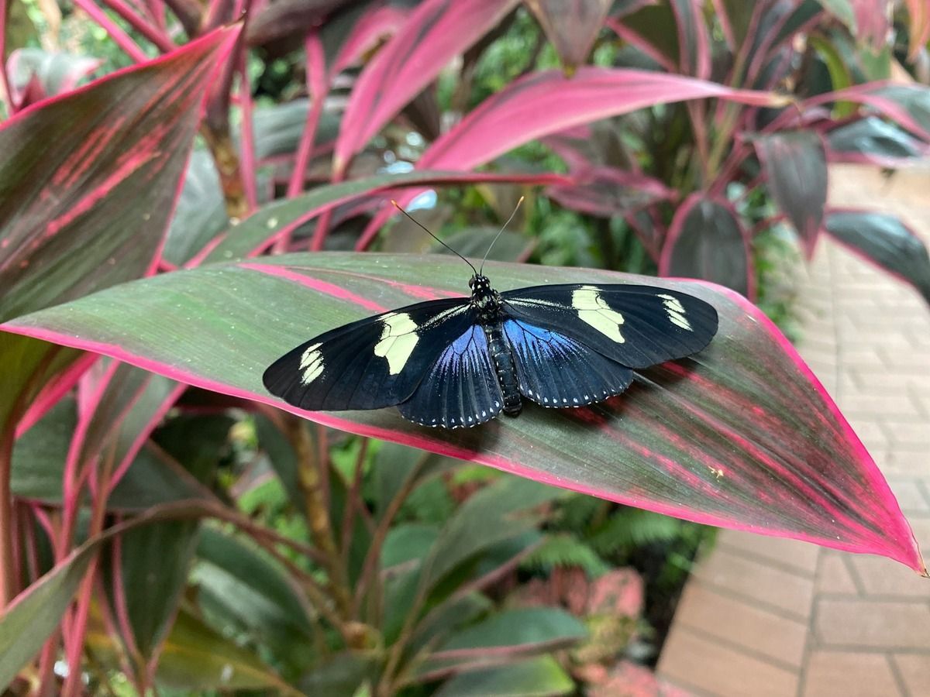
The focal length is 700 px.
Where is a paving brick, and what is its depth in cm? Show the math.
Position in the image: (742, 623)
Edges: (680, 599), (804, 647)
Size in pixels = sqrt((804 - 680)^2 + (647 - 599)^2) = 133 px
True size: about 17.0 cm
Depth = focal length * true size / size in pixels = 700 * 17.0 / 133 = 89.5 cm
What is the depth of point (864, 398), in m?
1.302
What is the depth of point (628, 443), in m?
0.266
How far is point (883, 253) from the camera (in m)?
0.708
